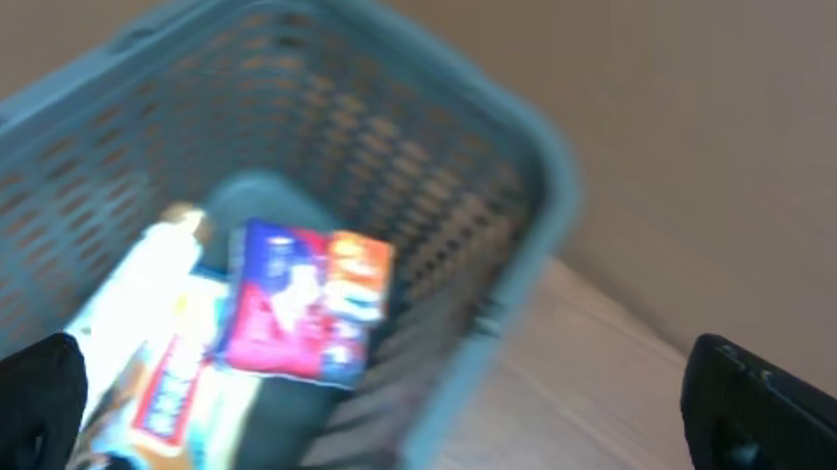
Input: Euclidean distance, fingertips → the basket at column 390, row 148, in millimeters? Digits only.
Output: 403
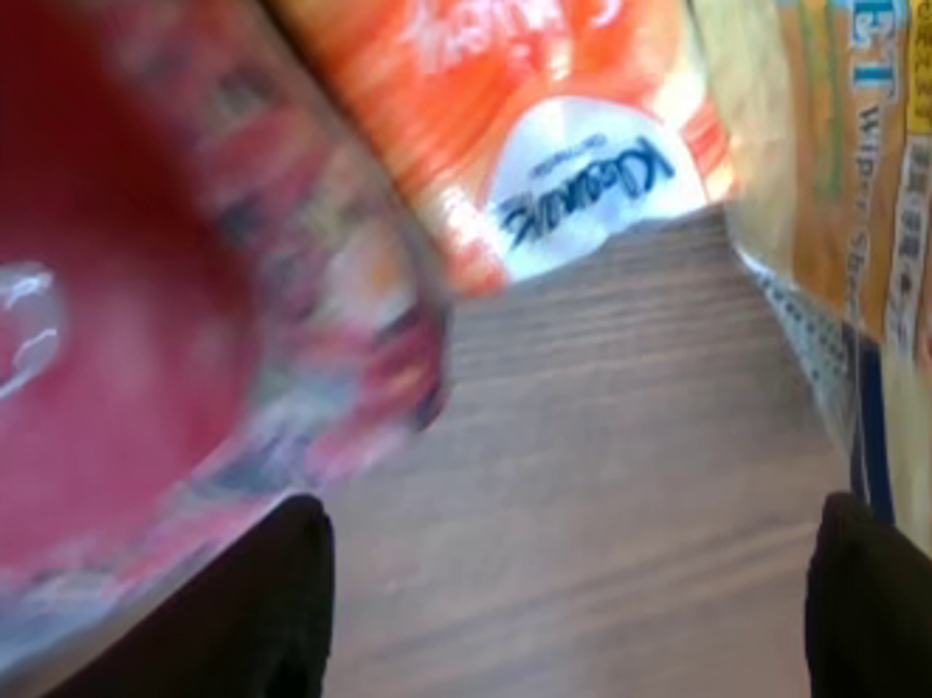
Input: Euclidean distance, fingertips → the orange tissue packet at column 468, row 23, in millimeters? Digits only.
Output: 65
